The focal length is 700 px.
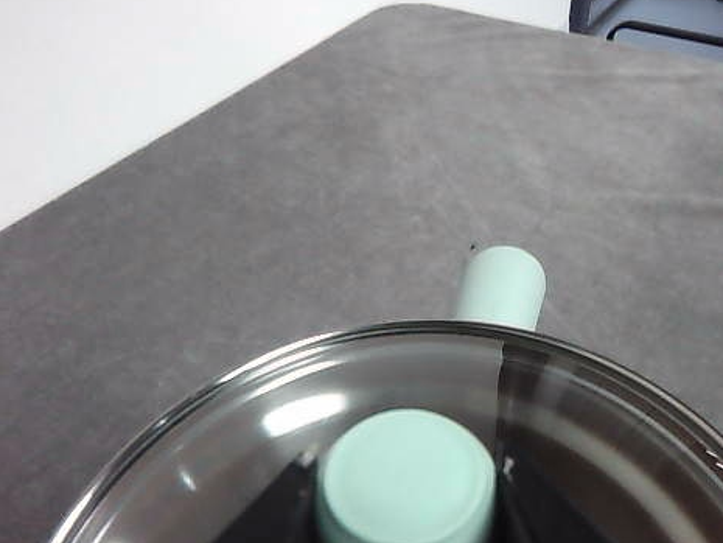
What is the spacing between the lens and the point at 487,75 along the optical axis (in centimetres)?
67.2

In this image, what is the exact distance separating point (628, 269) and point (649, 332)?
58 mm

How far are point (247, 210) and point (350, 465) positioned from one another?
0.419 meters

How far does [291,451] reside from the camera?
17.3 centimetres

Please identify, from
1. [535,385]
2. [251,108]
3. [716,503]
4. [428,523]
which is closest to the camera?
[428,523]

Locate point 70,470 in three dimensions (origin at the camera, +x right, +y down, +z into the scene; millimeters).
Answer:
(-140, 96, 348)

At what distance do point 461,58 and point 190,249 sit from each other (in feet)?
1.191

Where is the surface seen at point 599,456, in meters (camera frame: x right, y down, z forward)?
(0.055, 0.043, 0.158)

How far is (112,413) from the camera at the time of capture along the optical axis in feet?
1.230

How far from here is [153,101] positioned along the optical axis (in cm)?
58.4

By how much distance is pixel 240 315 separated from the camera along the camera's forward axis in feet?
1.409

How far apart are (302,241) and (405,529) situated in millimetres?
391

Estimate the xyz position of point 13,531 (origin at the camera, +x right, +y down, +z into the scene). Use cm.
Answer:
(-15.6, 11.7, 32.5)

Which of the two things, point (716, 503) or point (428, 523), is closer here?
point (428, 523)

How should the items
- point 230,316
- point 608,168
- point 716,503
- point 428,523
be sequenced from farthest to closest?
point 608,168, point 230,316, point 716,503, point 428,523

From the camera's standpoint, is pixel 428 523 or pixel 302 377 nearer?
pixel 428 523

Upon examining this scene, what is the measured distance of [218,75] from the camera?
0.634 metres

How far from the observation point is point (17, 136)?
49.8 centimetres

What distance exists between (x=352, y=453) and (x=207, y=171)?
473 mm

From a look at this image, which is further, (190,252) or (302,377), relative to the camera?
(190,252)

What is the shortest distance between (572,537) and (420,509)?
2.4cm

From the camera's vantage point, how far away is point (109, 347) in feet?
1.354

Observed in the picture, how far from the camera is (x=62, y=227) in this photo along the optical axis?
0.506 m
